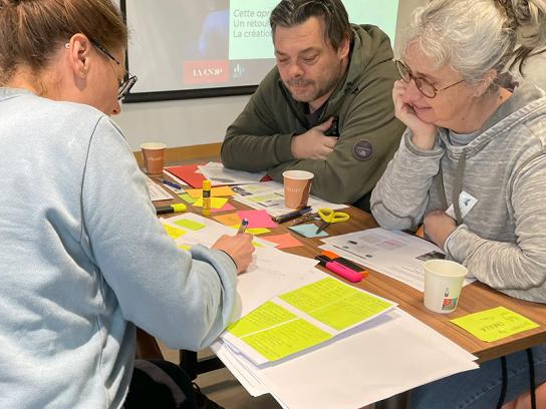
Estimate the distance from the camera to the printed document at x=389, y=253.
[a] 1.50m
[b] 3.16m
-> [a] 1.50m
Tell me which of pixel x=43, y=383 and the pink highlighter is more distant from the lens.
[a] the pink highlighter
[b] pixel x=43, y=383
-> [a] the pink highlighter
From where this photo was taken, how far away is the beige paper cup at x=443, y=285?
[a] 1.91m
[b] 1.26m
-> [b] 1.26m
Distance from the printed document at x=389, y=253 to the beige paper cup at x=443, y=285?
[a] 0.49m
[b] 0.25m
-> [b] 0.25m
